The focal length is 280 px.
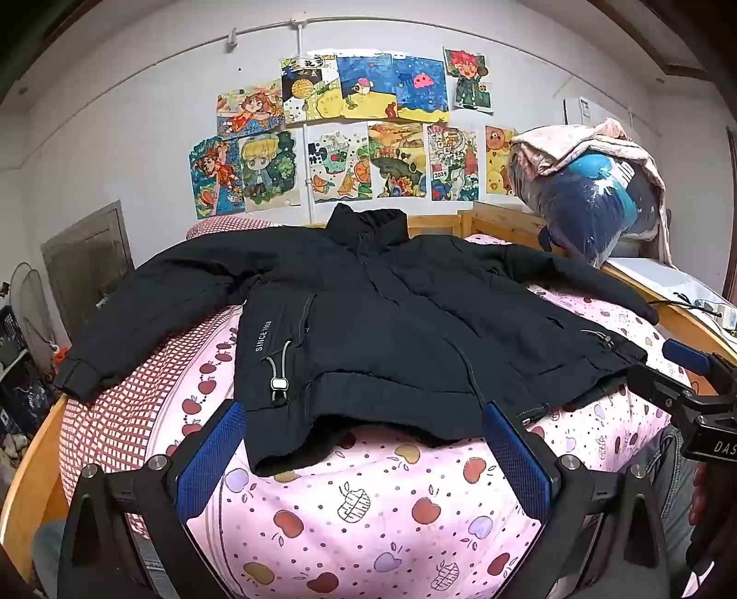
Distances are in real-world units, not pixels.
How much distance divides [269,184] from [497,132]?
111.9 centimetres

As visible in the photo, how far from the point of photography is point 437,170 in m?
1.148

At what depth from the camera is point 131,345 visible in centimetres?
26.5

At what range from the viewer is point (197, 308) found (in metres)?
0.373

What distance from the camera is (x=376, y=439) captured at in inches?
8.01

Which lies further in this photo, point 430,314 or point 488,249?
point 488,249

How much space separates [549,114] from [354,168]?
1.180 metres

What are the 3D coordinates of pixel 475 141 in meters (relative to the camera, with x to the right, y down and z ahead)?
(0.527, -0.849, 1.088)

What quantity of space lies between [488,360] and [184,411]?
0.285 metres

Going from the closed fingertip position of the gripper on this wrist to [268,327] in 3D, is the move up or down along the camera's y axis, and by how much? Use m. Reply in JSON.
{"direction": "up", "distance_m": 0.027}

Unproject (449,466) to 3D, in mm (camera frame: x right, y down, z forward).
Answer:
(60, 104, 177)

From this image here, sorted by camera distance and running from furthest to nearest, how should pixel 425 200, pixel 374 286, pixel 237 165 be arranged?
pixel 425 200, pixel 237 165, pixel 374 286

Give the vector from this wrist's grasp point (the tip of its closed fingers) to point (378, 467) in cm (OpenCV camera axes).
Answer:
(1.0, 6.6, 4.5)

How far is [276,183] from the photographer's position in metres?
1.083

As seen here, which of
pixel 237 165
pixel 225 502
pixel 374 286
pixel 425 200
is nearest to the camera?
pixel 225 502

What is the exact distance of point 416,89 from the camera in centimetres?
94.5

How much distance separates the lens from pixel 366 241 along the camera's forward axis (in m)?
0.698

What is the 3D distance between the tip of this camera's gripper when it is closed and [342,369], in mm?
58

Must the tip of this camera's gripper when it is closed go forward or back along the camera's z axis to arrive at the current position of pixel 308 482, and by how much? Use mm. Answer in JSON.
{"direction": "forward", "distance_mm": 31}

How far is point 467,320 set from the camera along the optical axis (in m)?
0.343

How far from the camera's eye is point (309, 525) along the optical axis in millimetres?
142

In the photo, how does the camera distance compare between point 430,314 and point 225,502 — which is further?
point 430,314

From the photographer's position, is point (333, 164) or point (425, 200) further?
point (425, 200)

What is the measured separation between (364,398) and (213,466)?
0.109 meters

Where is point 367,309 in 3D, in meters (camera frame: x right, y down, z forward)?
(0.003, -0.009, 0.248)

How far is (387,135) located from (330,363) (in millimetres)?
1199

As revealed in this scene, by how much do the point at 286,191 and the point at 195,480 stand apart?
1.238m
